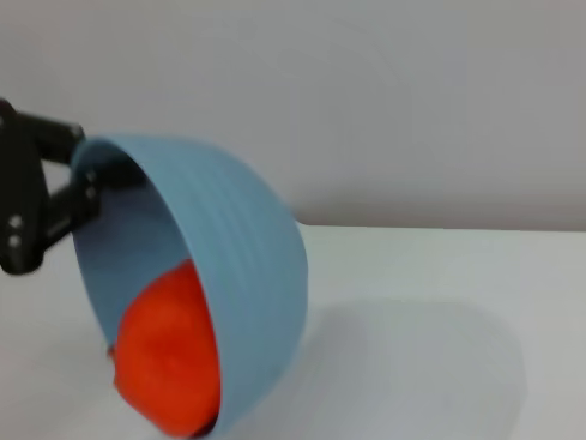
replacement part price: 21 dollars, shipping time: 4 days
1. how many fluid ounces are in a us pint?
16 fluid ounces
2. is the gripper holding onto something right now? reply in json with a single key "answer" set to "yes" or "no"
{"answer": "yes"}
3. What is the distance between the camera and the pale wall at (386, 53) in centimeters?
50.6 centimetres
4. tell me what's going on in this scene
a black gripper on the left has hold of a blue bowl by its rim, and the bowl is tipped on its side. there's a bright red-orange rounded object inside it. behind it are a plain white surface and a pale grey wall.
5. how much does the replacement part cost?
the replacement part costs 21 dollars.
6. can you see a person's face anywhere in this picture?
no, no face in view
